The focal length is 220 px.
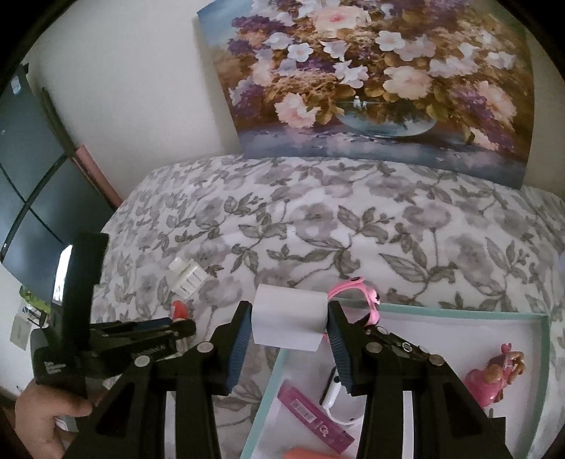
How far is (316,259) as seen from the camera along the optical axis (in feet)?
0.83

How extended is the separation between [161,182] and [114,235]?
0.719ft

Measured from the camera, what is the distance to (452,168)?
0.878ft

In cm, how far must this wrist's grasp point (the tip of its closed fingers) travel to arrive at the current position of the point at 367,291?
7.2

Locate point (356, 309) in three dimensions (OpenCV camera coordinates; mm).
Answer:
(66, 57, 190)

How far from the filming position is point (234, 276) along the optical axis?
275mm

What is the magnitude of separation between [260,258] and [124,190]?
4.465 ft

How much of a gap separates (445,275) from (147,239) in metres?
0.52

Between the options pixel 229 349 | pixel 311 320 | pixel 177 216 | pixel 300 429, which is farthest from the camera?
pixel 177 216

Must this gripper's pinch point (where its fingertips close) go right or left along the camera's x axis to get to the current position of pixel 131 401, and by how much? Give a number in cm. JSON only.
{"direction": "left", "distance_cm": 5.3}

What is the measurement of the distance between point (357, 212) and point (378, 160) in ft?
0.44

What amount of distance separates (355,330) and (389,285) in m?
0.14

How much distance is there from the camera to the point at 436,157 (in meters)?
0.27

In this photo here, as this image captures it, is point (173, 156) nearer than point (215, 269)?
No

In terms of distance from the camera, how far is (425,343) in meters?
0.16

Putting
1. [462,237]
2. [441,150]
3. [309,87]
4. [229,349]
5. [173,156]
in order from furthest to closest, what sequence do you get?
1. [173,156]
2. [309,87]
3. [441,150]
4. [462,237]
5. [229,349]

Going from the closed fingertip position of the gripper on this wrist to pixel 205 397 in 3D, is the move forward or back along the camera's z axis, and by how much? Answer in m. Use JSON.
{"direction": "back", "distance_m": 0.077}

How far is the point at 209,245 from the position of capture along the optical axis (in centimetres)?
31.5

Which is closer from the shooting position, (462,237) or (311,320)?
(311,320)

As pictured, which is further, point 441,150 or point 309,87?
point 309,87

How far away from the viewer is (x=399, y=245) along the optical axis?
0.23 metres

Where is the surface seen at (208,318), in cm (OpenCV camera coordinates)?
(-9.6, 8.7, 24.8)

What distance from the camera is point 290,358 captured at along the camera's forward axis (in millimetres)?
192

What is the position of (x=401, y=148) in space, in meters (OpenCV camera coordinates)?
(0.191, -0.167, 0.298)

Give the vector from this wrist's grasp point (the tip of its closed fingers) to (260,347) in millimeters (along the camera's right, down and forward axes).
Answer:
(-28, 67, 82)

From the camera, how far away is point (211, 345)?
7.8 centimetres

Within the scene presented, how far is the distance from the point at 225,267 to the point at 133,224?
38.2 centimetres
